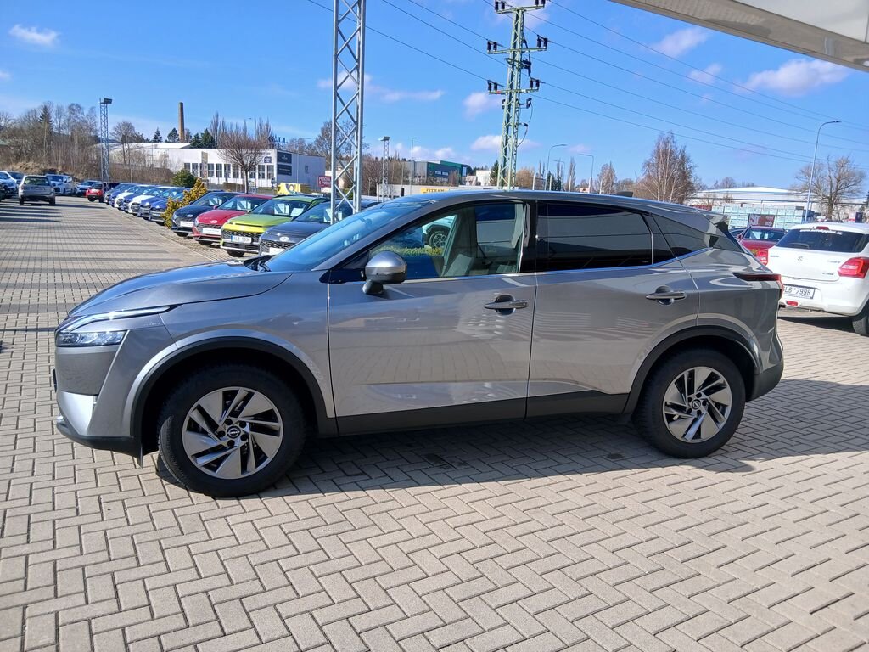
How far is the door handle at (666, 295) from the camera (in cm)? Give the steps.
Edges: (645, 296), (686, 295)
Actual size ≈ 23.3 cm
Size in pixels = sqrt((686 - 645)^2 + (296 - 295)^2) = 41 px
Focal length ≈ 650 px
Depth = focal length * actual size / size in pixels = 650 * 23.3 / 41 = 369.4 cm
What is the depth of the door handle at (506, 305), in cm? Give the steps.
Edges: (484, 306), (527, 303)
Actual size ≈ 23.1 cm
Size in pixels = sqrt((527 - 484)^2 + (306 - 303)^2) = 43 px
Depth = focal length * actual size / size in pixels = 650 * 23.1 / 43 = 349.2 cm
